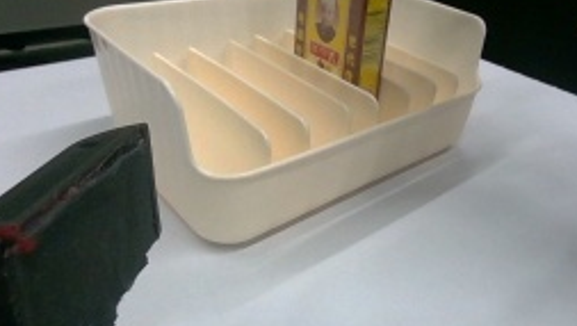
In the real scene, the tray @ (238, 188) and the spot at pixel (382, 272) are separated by 0.085 m, point to point.
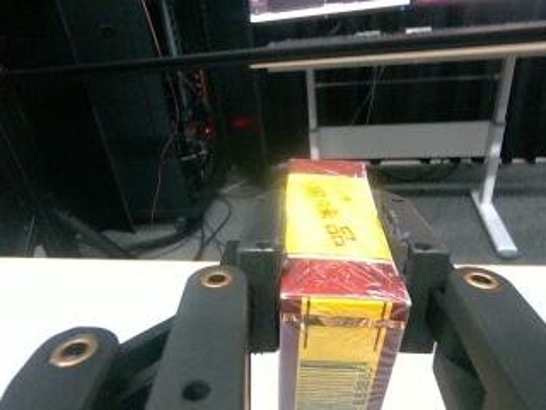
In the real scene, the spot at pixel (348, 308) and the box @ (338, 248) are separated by 0.016 m, point to point.
